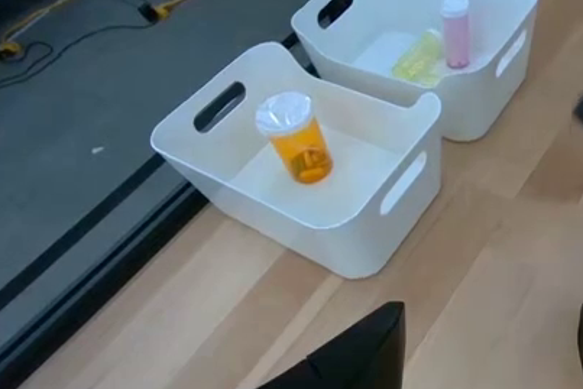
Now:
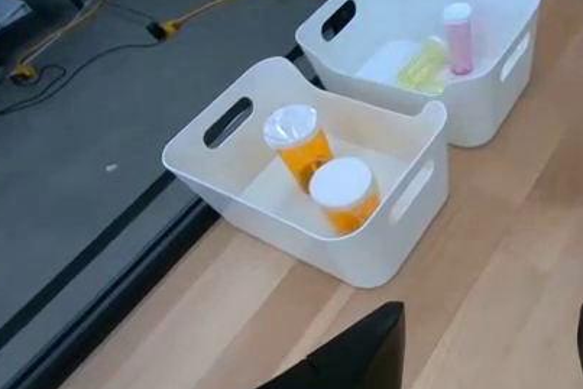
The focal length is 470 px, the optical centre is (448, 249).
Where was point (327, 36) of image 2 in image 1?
[323, 24]
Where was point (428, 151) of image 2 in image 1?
[421, 143]
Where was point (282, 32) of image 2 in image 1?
[278, 18]
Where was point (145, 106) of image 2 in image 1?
[134, 88]
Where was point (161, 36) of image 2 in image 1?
[153, 19]
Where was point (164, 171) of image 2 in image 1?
[152, 154]
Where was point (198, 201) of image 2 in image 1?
[187, 186]
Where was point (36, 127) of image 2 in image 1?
[20, 106]
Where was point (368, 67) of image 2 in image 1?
[364, 57]
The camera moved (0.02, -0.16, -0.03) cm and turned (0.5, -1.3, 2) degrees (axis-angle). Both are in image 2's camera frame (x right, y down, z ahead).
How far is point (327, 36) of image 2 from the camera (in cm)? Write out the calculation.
In image 1: (323, 24)
Lens distortion: small
Without the rotation = (323, 24) rotated by (-0.5, 1.3, -2) degrees = (327, 35)
Disparity in y = 35 − 36 = -1 px, too small to triangulate
Depth ≈ 46.8 cm
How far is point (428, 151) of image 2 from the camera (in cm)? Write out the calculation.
In image 1: (421, 143)
Lens distortion: small
Without the rotation = (421, 143) rotated by (-0.5, 1.3, -2) degrees = (428, 148)
Disparity in y = 148 − 151 = -3 px, too small to triangulate
Depth ≈ 33.1 cm
